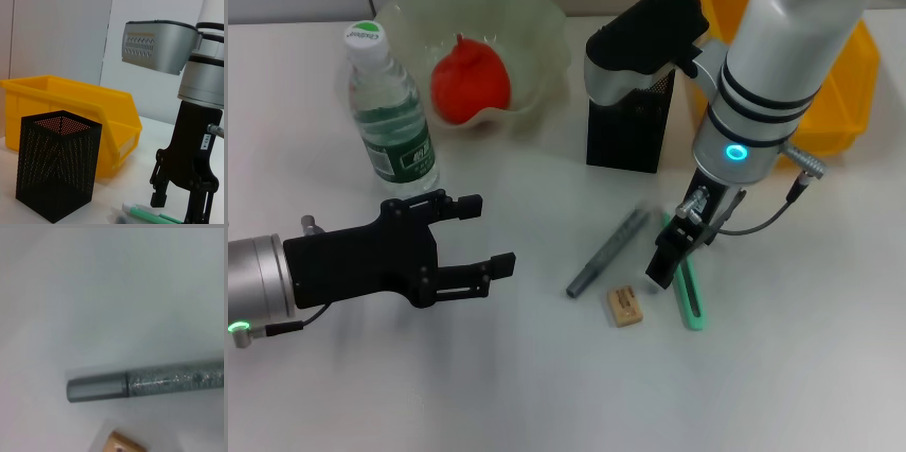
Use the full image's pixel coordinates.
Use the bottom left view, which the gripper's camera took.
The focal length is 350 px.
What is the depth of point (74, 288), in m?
0.203
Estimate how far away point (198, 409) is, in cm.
19.4
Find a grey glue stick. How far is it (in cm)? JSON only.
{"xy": [181, 380], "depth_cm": 18.7}
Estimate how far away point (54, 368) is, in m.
0.198
